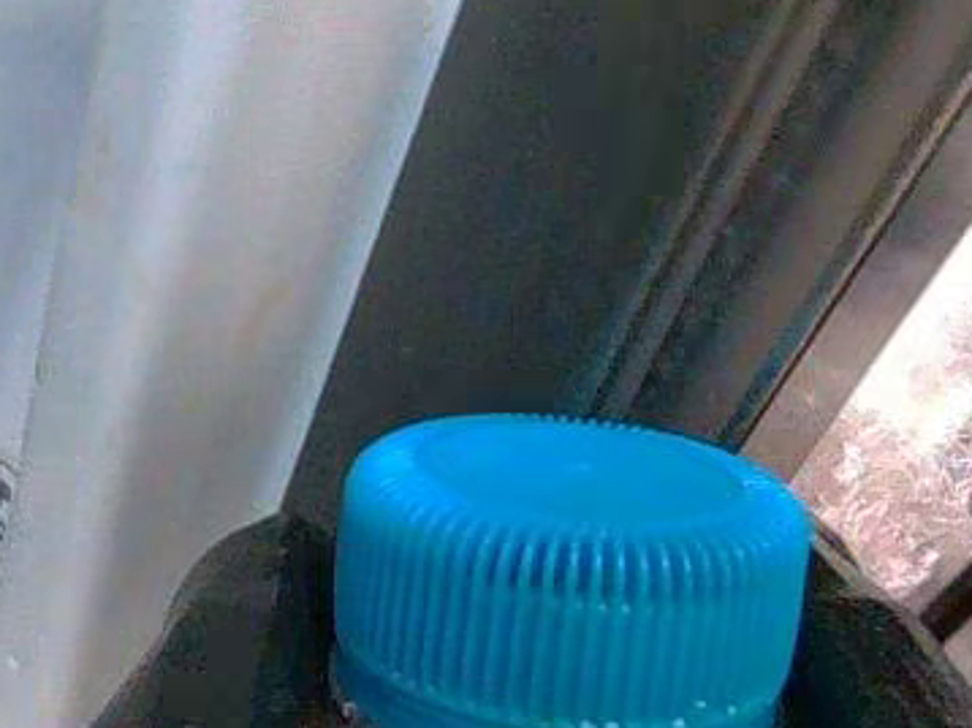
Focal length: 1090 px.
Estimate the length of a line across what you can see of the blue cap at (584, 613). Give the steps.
Actual span ≈ 3.1 cm
Endpoints: (335, 578), (794, 643)
Span in the image = √((794 − 335)² + (643 − 578)²) = 464 px
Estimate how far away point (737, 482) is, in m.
0.078
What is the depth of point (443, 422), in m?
0.092
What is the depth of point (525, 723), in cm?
6.5
